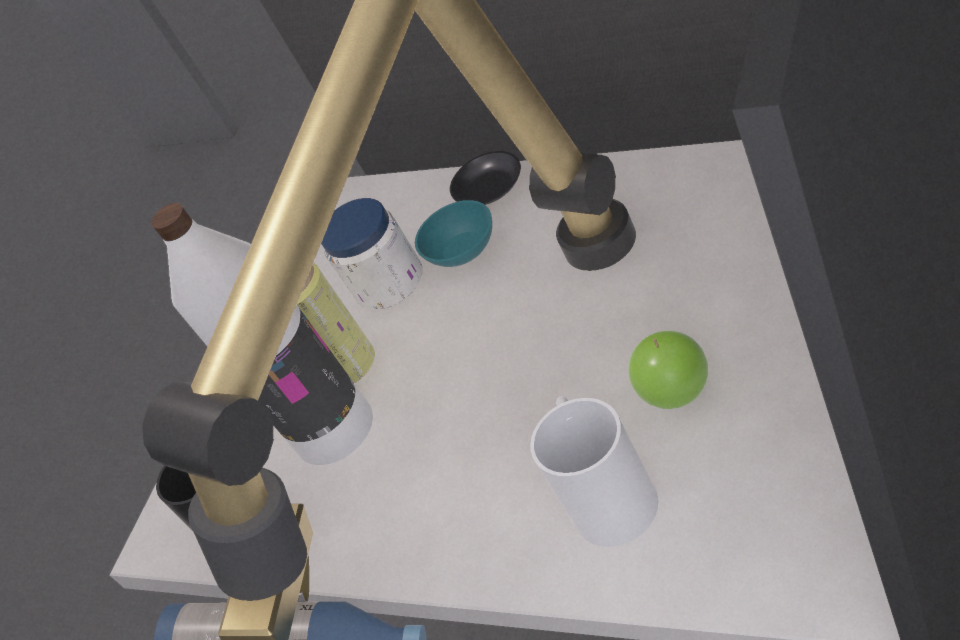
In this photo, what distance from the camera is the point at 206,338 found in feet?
3.64

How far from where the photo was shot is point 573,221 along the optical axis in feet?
4.06

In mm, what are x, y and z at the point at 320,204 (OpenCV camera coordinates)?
(-113, -82, 883)

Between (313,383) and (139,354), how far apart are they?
186.5 cm

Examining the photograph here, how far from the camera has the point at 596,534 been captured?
3.394ft

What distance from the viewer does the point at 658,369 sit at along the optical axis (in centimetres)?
107.2

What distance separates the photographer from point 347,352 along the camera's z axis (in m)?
1.26

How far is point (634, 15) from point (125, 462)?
5.701ft

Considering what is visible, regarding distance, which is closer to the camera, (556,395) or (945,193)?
(945,193)

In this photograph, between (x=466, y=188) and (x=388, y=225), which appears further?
(x=466, y=188)

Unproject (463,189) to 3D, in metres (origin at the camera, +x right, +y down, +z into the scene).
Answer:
(-0.019, -0.149, 1.428)

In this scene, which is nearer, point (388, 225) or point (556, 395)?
point (556, 395)

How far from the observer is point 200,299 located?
3.524 ft

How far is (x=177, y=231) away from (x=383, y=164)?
0.66 meters

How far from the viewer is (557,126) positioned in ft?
3.79

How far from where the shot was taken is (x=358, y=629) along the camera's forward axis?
96.9 cm

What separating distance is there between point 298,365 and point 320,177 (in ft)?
0.99
